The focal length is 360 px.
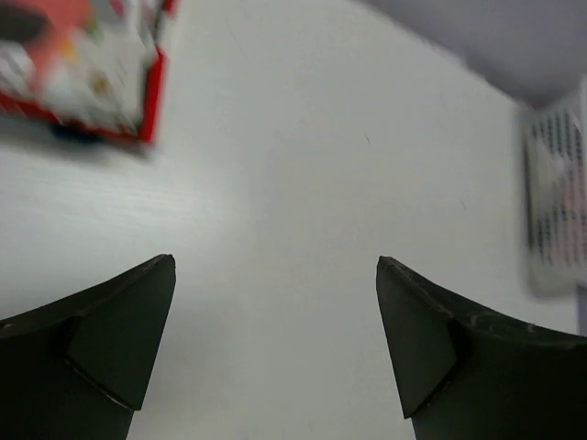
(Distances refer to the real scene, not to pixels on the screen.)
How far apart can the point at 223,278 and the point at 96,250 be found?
0.109 metres

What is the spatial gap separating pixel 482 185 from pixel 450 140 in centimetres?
9.7

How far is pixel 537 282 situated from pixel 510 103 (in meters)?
0.320

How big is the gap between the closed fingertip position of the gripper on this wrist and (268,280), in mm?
213

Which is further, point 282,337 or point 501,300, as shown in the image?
point 501,300

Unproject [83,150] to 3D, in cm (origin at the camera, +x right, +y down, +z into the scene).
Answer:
(-16.1, -5.8, 28.3)

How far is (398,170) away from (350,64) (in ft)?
0.476

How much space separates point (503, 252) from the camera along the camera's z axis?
0.577 m

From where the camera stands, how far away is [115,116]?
0.261 m

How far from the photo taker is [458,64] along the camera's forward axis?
554mm

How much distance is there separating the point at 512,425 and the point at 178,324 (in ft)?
0.936

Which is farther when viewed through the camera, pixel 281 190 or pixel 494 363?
pixel 281 190

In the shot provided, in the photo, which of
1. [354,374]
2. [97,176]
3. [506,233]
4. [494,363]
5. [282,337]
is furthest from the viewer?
[506,233]

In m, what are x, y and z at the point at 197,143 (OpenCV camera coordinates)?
(-0.082, -0.074, 0.331)

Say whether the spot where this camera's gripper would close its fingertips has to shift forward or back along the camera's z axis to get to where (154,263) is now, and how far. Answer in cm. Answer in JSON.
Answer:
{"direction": "back", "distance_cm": 2.0}

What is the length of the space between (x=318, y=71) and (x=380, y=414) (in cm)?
40.5

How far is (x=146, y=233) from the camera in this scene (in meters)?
0.303

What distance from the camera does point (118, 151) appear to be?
0.297 meters

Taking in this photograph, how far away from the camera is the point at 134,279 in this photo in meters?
0.113

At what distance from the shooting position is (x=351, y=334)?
1.333 ft

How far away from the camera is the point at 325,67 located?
1.367ft

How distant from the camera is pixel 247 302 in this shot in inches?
13.56

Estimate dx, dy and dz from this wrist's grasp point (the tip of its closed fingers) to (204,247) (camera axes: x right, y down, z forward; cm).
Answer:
(-6.9, 0.5, 17.7)

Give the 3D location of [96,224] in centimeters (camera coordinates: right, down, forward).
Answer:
(-15.1, 0.1, 28.4)

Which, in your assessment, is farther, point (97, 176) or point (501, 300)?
point (501, 300)

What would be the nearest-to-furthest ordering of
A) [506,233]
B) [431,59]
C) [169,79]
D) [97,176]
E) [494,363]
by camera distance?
[494,363] → [97,176] → [169,79] → [431,59] → [506,233]

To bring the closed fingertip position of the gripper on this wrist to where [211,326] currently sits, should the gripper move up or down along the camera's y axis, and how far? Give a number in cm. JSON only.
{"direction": "down", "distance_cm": 7.7}
